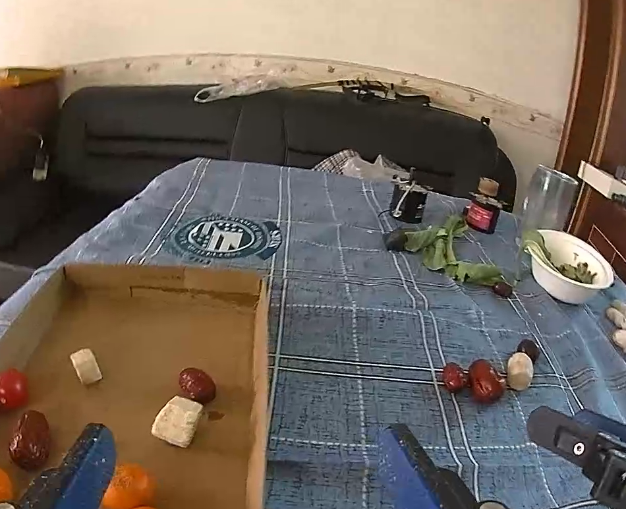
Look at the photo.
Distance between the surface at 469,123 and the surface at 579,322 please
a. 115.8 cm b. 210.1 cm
a. 115.8 cm
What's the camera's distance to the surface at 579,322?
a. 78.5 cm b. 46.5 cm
b. 46.5 cm
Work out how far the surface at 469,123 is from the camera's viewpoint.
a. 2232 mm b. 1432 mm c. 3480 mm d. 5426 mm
b. 1432 mm
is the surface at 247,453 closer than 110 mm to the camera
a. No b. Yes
a. No
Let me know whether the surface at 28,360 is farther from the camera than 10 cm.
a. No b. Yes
b. Yes
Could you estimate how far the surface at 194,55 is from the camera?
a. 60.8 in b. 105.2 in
a. 60.8 in
